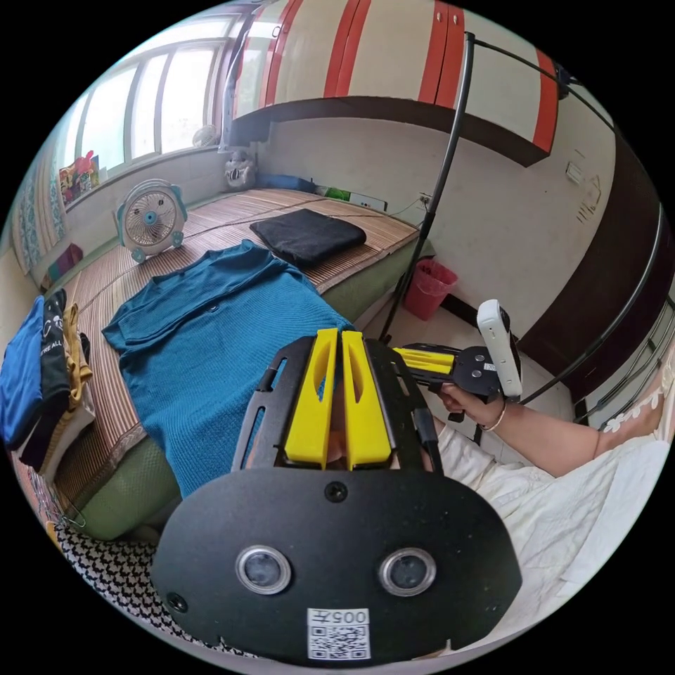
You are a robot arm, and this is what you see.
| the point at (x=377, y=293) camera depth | 75.1 centimeters |
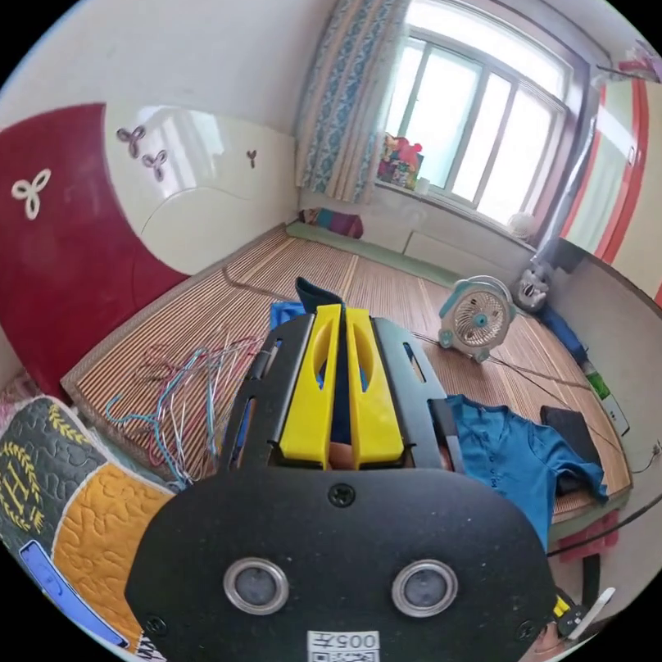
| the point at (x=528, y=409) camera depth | 75.5 centimeters |
